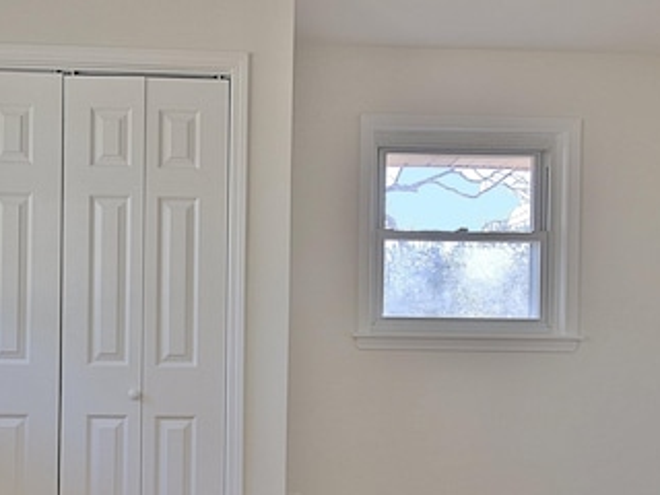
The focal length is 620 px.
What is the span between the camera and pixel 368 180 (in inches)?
124

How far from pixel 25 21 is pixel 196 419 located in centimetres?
161

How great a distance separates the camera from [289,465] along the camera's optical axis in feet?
9.49

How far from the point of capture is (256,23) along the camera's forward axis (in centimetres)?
241

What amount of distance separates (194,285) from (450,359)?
1460 mm

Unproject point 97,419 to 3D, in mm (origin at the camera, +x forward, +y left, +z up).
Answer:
(2106, 853, -632)

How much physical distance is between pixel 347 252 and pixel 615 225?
4.37 ft

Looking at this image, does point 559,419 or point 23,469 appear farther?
point 559,419

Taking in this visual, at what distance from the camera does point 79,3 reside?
2.30 metres

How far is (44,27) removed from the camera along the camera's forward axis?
7.40ft

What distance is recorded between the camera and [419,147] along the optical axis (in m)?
3.25

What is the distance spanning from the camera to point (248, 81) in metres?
2.37

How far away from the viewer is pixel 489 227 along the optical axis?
3.29 m

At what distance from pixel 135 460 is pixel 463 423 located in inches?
66.0

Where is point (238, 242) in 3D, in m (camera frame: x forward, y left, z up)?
(2.27, 0.35, 0.01)

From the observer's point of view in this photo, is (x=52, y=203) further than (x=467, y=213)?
No

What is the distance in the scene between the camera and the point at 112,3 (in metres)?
2.32

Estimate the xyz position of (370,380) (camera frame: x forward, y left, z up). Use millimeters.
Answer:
(3041, -186, -661)

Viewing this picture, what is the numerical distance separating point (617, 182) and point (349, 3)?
1.61 meters

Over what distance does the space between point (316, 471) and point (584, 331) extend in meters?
1.49
